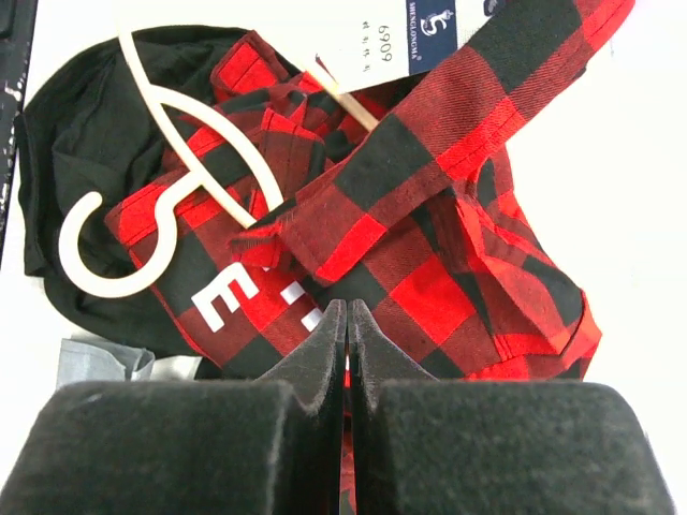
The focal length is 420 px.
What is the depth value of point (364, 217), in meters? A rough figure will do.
About 0.19 m.

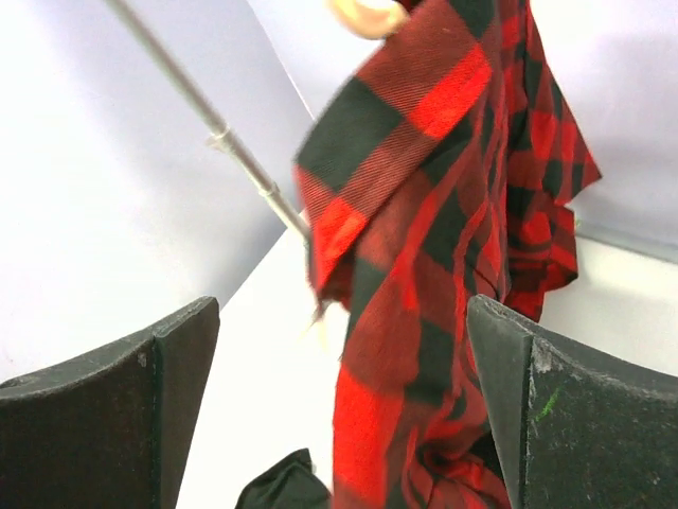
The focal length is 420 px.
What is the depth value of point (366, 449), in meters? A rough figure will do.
About 0.16 m.

